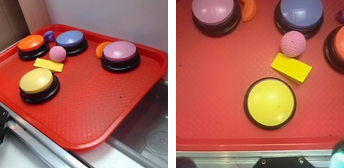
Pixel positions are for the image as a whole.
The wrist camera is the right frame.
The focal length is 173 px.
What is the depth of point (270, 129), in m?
0.285
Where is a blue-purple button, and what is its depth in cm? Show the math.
Pixel: (301, 8)
Edges: (275, 8), (323, 16)
Span in pixels = √((323 − 275)² + (16 − 8)²) = 49 px
Real span ≈ 8.1 cm
Distance = focal length × real span / span in pixels = 173 × 8.1 / 49 = 28.6 cm
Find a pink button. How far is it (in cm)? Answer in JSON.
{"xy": [213, 5], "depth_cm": 27.7}
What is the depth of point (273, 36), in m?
0.307
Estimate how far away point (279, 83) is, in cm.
26.9
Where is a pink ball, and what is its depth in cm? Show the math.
Pixel: (292, 44)
Edges: (280, 44), (306, 44)
Span in pixels = 306 − 280 = 26 px
Real span ≈ 4.1 cm
Distance = focal length × real span / span in pixels = 173 × 4.1 / 26 = 27.3 cm
